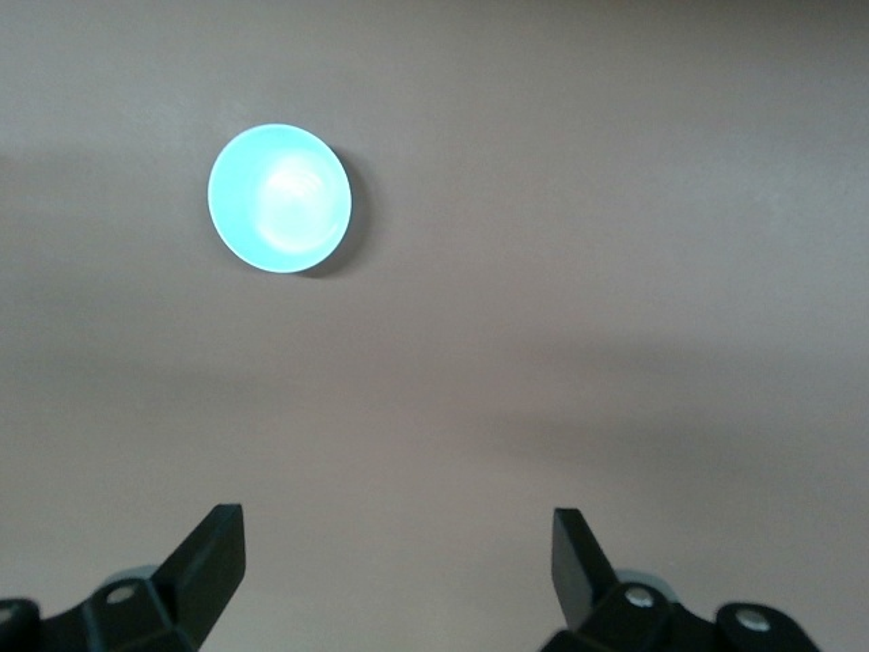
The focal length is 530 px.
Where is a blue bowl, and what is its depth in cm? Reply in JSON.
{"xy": [279, 186], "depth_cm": 46.8}
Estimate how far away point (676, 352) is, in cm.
48.8
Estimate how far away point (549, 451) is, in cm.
51.3
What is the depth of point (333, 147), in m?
0.466
